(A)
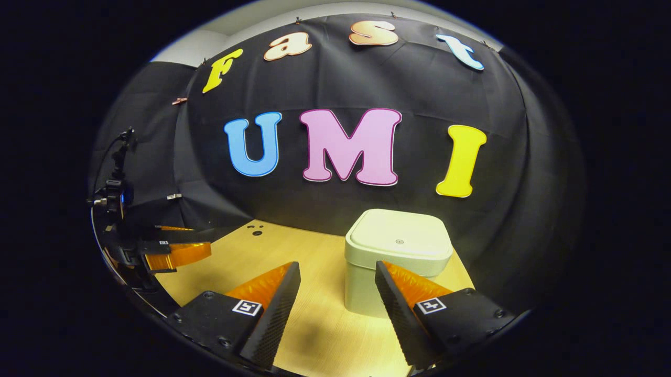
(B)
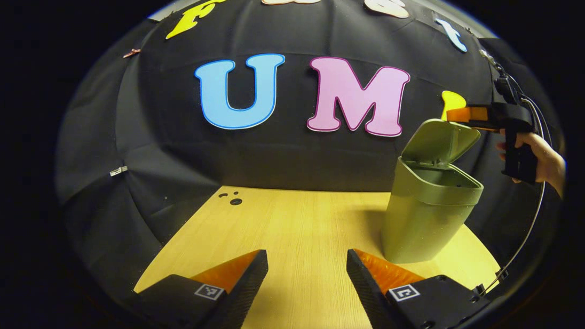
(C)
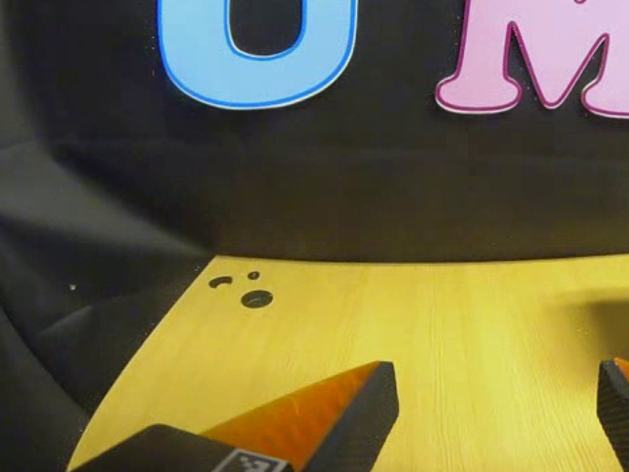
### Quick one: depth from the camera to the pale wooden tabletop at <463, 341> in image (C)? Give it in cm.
53.8

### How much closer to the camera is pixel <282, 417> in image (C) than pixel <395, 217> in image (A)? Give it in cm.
25.5

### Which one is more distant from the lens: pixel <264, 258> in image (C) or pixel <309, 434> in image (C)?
pixel <264, 258> in image (C)

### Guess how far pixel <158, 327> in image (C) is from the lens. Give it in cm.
65.0

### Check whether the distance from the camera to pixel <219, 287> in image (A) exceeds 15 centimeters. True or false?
True.

